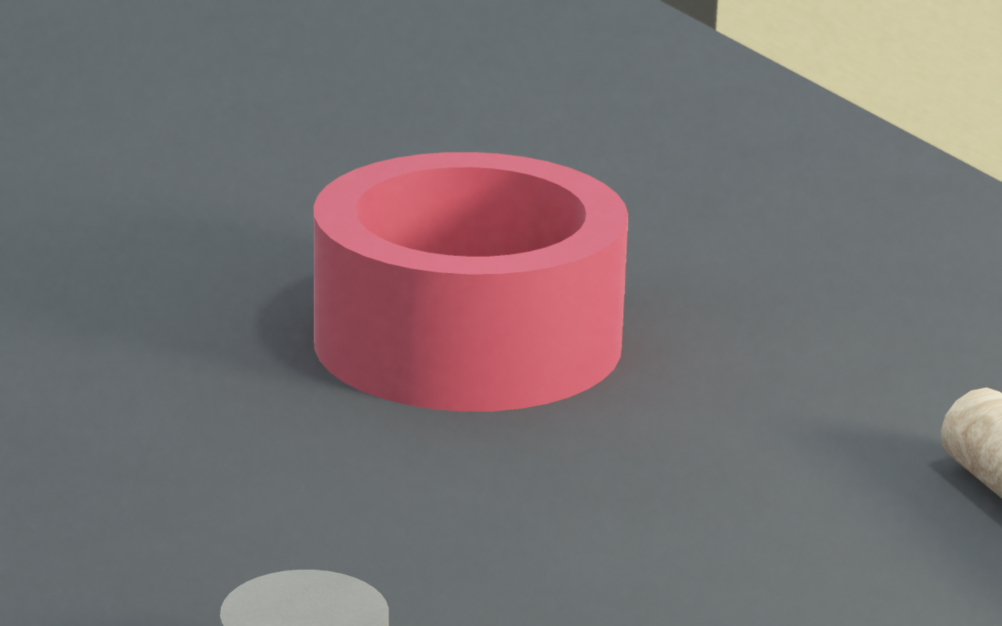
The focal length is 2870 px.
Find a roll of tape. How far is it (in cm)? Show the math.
Location: (469, 304)
Endpoints: (314, 282), (624, 282)
Span in pixels = 624 - 314 = 310 px
Real span ~ 10.1 cm
Depth = focal length * real span / span in pixels = 2870 * 10.1 / 310 = 93.5 cm
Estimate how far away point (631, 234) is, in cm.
105.0
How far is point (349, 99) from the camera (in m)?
1.169
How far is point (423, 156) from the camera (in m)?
0.985
